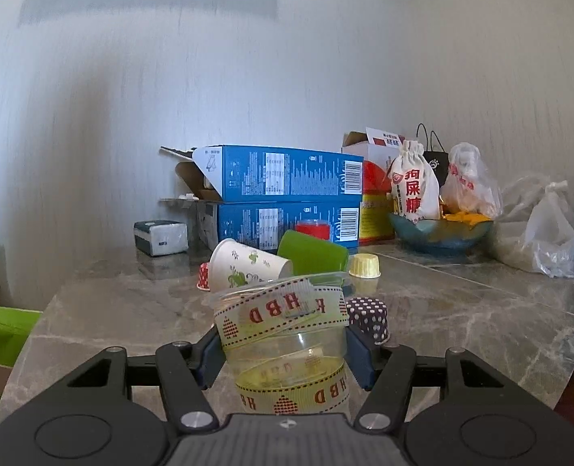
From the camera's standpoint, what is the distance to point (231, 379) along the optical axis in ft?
0.639

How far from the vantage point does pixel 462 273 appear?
445mm

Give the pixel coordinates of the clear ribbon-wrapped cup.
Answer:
(280, 330)

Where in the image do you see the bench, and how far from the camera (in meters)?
(467, 311), 0.298 meters

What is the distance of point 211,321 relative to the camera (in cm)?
29.0

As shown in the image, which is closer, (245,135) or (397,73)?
(245,135)

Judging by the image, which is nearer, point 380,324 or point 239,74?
point 380,324

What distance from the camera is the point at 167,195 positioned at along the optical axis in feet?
2.351

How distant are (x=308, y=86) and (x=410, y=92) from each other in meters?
0.493

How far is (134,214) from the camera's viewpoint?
68.0 cm

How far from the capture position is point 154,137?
681 mm

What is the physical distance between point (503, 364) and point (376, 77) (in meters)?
1.054

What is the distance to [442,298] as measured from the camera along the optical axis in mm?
342

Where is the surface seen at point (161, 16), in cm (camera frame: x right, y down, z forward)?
(-34.2, -61.3, 62.3)

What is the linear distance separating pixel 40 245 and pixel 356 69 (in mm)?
1101

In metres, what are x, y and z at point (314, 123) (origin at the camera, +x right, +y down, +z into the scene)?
(0.083, -0.336, 0.884)

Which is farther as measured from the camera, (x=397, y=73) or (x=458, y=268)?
(x=397, y=73)

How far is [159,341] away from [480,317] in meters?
0.337

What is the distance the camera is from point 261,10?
752 mm
